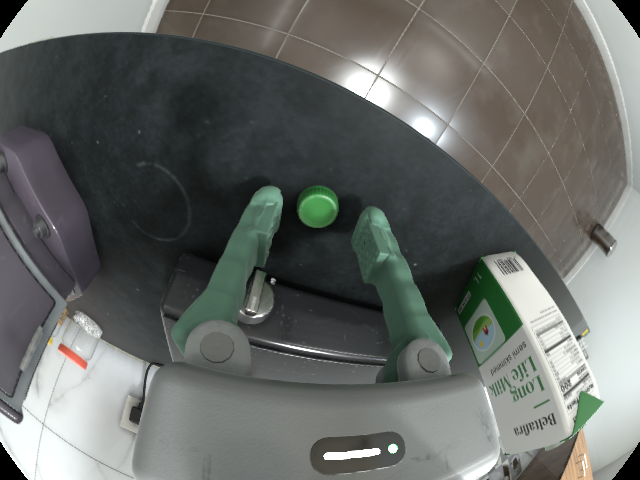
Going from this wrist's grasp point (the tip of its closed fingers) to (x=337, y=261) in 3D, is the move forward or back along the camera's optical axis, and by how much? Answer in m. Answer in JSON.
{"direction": "forward", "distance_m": 0.049}

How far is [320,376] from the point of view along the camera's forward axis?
185 millimetres

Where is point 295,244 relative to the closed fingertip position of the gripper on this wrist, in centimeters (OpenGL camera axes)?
(-1.8, -1.6, -3.7)

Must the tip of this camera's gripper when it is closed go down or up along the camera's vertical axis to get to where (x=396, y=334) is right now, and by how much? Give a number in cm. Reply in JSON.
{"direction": "down", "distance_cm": 5.1}

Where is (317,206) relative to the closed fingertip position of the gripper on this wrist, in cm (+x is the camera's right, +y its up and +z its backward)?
(-0.1, 0.8, -0.6)

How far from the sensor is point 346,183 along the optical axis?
0.470 feet

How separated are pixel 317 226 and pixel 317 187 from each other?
0.084ft

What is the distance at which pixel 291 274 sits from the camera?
0.192 metres

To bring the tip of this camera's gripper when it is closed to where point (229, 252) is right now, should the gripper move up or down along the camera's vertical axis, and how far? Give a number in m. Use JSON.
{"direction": "down", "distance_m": 0.017}

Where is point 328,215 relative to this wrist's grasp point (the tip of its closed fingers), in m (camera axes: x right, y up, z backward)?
(0.006, 0.003, -0.010)

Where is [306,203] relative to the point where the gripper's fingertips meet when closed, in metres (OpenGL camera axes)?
(-0.008, 0.010, -0.004)

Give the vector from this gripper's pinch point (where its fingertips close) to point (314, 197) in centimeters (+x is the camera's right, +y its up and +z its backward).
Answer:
(-0.3, 1.3, -0.2)

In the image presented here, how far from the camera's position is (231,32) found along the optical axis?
0.599 meters

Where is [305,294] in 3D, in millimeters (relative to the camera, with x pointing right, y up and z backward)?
(-12, -46, -188)

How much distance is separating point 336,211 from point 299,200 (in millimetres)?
24

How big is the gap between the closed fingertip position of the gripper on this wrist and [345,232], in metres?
0.038

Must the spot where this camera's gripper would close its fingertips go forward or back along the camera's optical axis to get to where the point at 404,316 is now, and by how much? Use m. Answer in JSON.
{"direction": "back", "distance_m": 0.054}

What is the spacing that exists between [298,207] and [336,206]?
0.078 feet

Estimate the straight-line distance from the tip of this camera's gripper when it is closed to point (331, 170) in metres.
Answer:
0.032

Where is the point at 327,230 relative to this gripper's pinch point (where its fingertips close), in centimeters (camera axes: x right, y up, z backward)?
(0.6, -0.6, -3.0)
